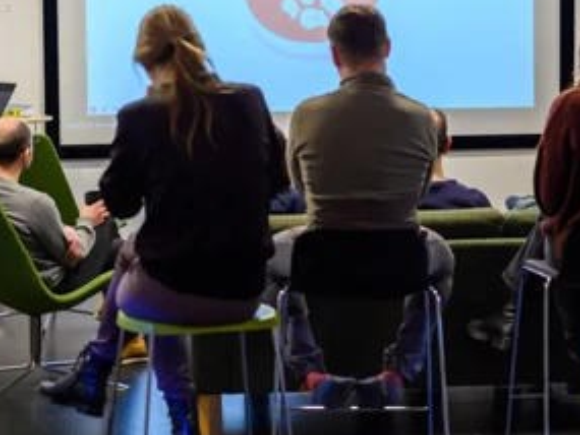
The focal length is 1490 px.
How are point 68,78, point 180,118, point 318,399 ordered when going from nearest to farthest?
point 180,118, point 318,399, point 68,78

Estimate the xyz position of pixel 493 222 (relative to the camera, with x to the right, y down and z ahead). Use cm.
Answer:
(61, 1, 453)

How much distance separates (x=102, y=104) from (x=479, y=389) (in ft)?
11.3

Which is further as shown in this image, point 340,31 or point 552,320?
point 552,320

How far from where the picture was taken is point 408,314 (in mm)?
4210

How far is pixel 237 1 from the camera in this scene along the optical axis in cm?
807

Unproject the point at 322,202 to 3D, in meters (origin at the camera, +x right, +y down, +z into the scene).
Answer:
(0.08, -0.04, 3.82)

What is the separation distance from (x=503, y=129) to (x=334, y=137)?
4792 mm

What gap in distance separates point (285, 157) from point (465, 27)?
459 cm

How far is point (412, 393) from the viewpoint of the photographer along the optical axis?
4.87 meters

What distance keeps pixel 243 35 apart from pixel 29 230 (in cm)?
345

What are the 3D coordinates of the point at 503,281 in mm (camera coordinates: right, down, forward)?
(628, 188, 4471)

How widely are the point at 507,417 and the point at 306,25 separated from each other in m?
4.12

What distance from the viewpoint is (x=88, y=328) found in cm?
633

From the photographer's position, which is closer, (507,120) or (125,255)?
(125,255)

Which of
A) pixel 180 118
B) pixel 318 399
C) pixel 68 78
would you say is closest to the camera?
pixel 180 118

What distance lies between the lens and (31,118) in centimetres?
719

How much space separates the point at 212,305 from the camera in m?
3.42

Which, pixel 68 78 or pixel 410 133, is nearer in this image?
pixel 410 133

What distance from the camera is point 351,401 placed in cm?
413

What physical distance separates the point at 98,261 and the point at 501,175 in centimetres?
389

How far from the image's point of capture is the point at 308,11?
8.14 m

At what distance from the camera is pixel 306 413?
4832mm
